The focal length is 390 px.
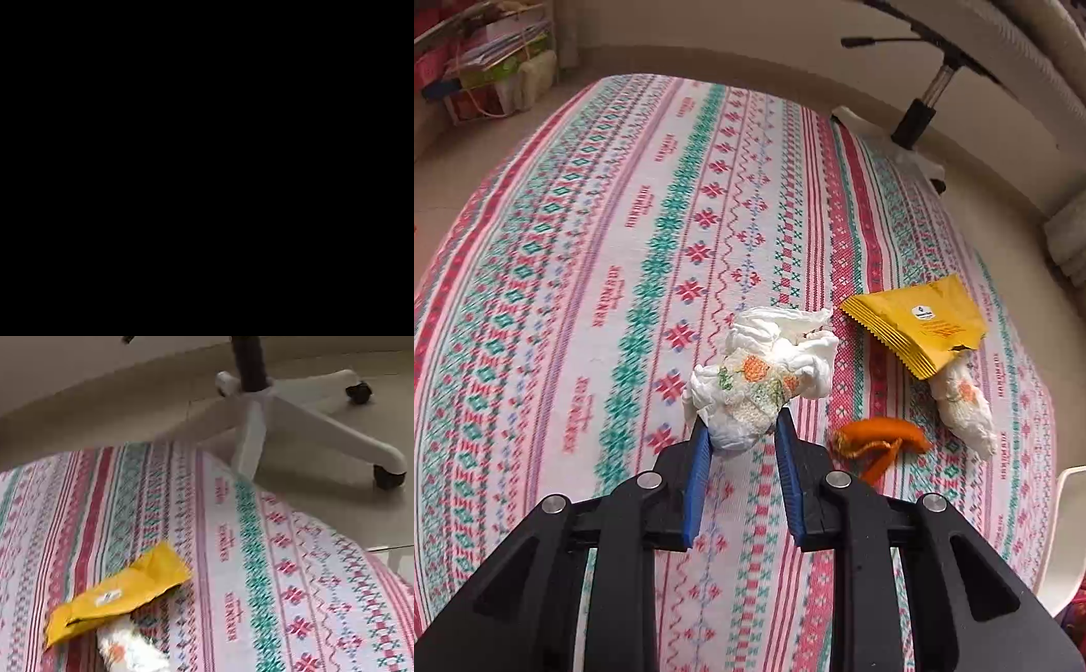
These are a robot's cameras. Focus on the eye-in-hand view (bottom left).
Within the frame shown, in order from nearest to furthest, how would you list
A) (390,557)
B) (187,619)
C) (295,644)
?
1. (295,644)
2. (187,619)
3. (390,557)

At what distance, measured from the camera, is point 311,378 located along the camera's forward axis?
0.792 m

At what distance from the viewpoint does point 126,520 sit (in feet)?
1.268

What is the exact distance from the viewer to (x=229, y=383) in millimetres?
909

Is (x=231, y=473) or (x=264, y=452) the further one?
(x=264, y=452)

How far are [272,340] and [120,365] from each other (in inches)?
18.57

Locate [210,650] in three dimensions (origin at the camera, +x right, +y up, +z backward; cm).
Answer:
(0.2, -10.4, -26.6)

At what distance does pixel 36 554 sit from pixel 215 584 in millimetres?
209

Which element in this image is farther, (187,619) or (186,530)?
(186,530)

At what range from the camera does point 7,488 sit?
1.648ft

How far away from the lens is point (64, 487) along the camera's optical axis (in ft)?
1.511

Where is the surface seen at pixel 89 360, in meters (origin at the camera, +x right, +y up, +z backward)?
(-0.378, 0.469, -1.151)

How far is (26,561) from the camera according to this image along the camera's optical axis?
38.3 cm

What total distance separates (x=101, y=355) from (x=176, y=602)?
105.3 cm

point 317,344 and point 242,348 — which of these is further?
point 317,344

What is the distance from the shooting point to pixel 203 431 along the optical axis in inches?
29.59

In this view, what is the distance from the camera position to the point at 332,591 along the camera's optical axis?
0.279 metres

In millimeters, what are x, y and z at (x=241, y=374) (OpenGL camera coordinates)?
(60, 242, -691)

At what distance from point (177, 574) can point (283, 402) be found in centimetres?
48.1

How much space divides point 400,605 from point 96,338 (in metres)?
1.144

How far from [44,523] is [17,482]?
13.1 centimetres

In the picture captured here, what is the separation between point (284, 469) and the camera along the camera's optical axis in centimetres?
77.6

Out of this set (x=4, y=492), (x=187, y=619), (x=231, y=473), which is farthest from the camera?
(x=4, y=492)
